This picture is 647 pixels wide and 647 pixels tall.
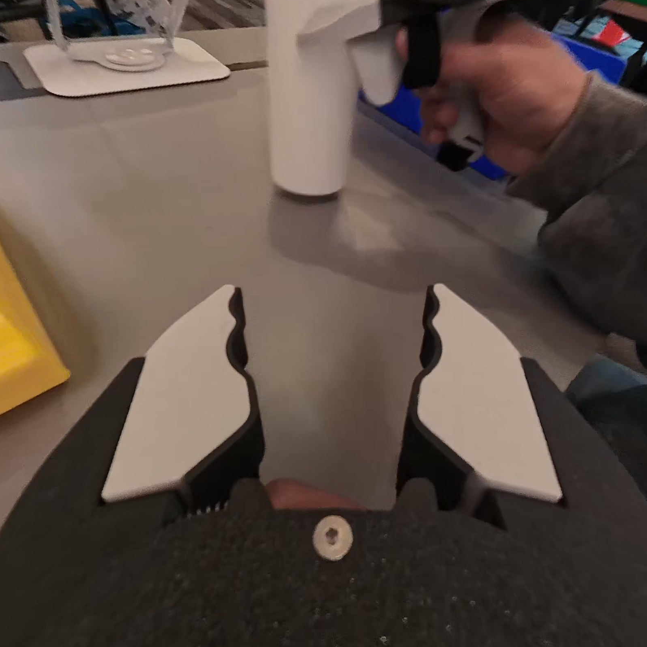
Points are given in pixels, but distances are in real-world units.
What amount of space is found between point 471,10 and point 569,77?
7.8 cm

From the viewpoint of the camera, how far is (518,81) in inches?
7.68

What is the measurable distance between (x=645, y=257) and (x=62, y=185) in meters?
0.462

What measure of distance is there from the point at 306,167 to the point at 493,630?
0.947ft

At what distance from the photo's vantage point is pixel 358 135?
0.402 meters

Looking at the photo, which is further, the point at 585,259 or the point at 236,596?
the point at 585,259

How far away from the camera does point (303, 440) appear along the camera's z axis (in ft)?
0.624

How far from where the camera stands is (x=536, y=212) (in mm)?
342

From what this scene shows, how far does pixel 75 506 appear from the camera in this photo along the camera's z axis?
0.196 feet

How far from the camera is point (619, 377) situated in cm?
34.2

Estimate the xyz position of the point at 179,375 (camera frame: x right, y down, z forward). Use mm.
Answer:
(-36, 13, 85)

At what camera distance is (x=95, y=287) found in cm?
23.8

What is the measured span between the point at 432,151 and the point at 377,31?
233 millimetres

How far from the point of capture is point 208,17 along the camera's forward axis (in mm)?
2654

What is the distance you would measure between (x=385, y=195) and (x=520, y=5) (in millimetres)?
167

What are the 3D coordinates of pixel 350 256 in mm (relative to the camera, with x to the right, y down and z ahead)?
(24, -58, 278)

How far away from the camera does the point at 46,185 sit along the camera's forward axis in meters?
0.295

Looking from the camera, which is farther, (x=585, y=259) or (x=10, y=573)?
(x=585, y=259)

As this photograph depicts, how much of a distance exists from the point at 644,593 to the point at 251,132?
448 mm

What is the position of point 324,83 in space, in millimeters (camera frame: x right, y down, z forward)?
(1, -170, 223)
